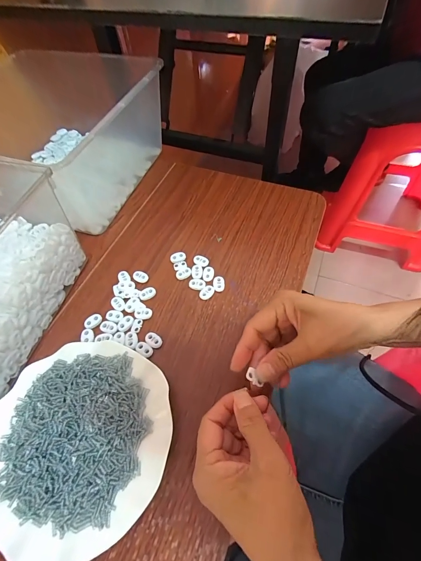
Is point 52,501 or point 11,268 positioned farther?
point 11,268

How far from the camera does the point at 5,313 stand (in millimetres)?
307

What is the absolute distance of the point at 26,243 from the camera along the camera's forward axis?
1.165ft

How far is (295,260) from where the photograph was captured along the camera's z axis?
397 mm

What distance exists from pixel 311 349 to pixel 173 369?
163 millimetres

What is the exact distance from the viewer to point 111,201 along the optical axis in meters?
0.470

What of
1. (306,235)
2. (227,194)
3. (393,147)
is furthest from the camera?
(393,147)

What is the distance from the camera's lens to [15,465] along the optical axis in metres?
0.258

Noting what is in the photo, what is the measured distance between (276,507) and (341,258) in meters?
0.980

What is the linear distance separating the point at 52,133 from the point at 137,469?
0.655 m

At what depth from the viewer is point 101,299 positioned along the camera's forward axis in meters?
0.378

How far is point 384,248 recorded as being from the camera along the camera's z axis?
1007 millimetres

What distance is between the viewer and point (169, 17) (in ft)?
1.150

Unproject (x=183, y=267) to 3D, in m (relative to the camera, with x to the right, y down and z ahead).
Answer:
(-0.038, -0.018, 0.395)

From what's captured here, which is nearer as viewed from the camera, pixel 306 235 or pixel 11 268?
pixel 11 268

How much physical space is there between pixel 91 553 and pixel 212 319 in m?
0.237

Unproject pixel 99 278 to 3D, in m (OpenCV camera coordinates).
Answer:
(-0.160, -0.002, 0.397)

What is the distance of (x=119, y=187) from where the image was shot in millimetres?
491

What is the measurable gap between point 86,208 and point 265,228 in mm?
289

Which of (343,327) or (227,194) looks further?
(227,194)

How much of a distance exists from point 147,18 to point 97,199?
0.255m

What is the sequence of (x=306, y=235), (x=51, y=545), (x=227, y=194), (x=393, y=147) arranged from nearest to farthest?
(x=51, y=545) < (x=306, y=235) < (x=227, y=194) < (x=393, y=147)

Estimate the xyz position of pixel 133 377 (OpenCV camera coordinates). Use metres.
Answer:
(-0.085, 0.106, 0.302)
